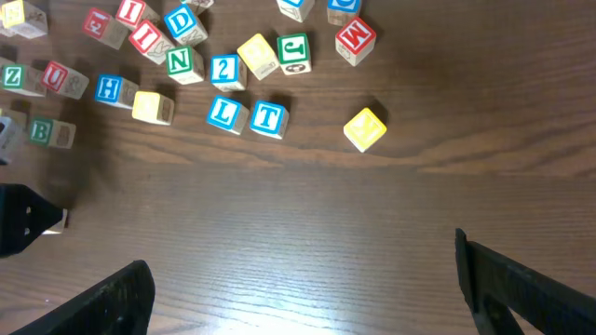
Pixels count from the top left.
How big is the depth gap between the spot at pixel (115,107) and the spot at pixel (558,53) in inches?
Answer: approximately 2.9 in
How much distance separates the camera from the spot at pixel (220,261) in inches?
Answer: approximately 13.1 in
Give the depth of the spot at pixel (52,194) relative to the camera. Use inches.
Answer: approximately 14.6 in
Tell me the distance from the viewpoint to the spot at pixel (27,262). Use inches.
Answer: approximately 14.6 in
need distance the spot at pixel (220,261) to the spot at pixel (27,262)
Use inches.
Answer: approximately 10.0 in
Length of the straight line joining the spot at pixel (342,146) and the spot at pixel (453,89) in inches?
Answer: approximately 4.9 in
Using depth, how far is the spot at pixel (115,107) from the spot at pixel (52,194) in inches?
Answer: approximately 5.4 in
